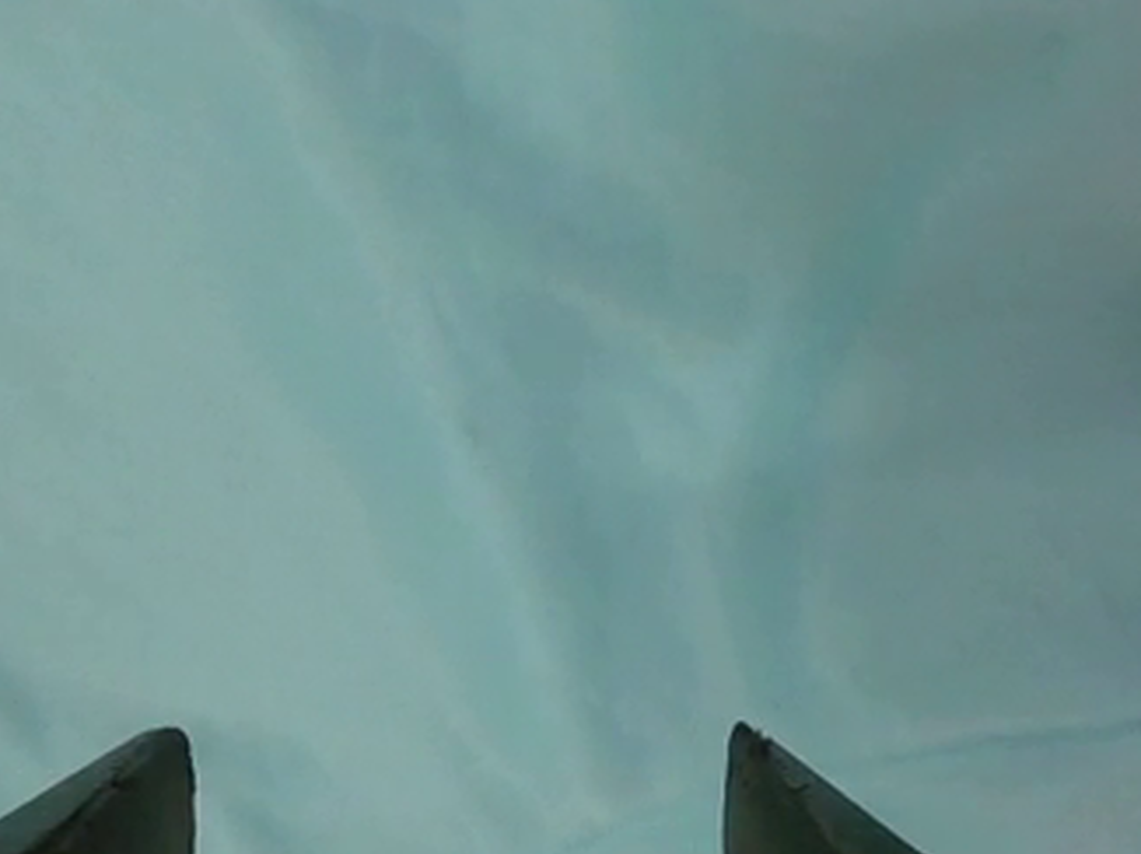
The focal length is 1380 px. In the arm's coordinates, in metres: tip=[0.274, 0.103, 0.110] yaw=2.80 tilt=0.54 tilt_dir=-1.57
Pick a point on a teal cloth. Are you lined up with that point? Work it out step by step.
Teal cloth: at (453, 288)
Going straight down, the gripper lands at: (592, 500)
Gap right in the picture ≈ -0.024 m
Gap up in the picture ≈ 0.036 m
Picture right, in the arm's axes = (cos(yaw), sin(yaw)) = (cos(2.80), sin(2.80)) = (-0.942, 0.335)
Picture up, in the arm's axes = (-sin(yaw), cos(yaw)) = (-0.335, -0.942)
Move = gap right × picture right + gap up × picture up = -0.024 × (-0.942, 0.335) + 0.036 × (-0.335, -0.942) = (0.011, -0.042) m
Goal = tip + move = (0.274, 0.103) + (0.011, -0.042) = (0.285, 0.061) m
Distance to move = √(0.011² + (-0.042)²) = 0.043 m
Lined up (within 0.02 m)? 0.043 ≥ 0.02, so no
